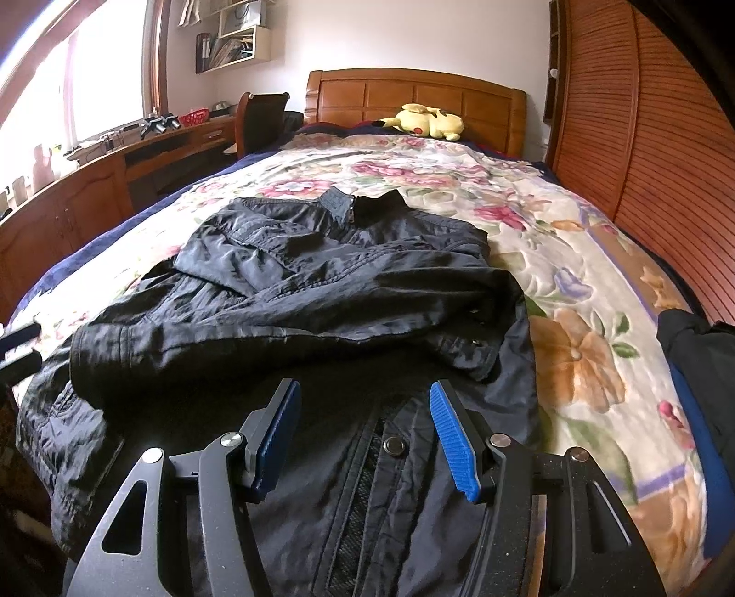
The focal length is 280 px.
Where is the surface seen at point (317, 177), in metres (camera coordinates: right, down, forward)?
(-0.143, -0.411, 0.769)

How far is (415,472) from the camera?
159mm

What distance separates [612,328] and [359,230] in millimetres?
432

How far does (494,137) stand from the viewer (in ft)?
4.481

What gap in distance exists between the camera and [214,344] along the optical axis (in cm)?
18.5

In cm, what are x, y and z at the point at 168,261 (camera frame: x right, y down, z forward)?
(-30.2, -8.6, 36.0)

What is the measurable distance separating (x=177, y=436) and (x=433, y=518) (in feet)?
0.599

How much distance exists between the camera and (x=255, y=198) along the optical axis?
509 mm

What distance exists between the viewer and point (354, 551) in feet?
0.386

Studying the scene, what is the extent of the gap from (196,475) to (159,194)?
1.643 meters

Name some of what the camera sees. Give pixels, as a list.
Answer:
- black jacket [322,276]

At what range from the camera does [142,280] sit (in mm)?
342

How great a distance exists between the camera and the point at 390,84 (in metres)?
1.332

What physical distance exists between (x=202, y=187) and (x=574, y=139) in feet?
5.179

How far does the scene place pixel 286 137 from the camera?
1.361 m

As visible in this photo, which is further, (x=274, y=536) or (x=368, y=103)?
(x=368, y=103)

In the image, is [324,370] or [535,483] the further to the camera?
[324,370]

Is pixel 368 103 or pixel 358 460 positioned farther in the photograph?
pixel 368 103
